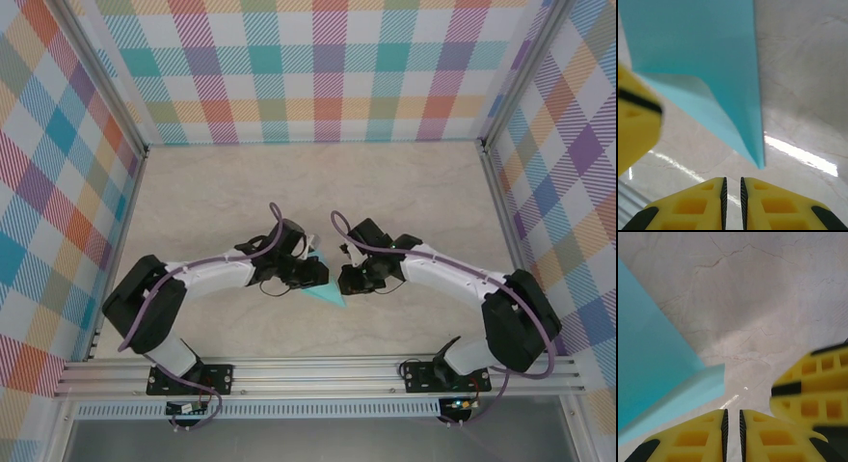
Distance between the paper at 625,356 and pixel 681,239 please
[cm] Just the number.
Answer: 8.9
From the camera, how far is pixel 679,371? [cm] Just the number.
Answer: 14.7
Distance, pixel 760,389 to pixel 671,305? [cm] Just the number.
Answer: 15.5
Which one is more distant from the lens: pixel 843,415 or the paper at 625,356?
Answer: paper at 625,356
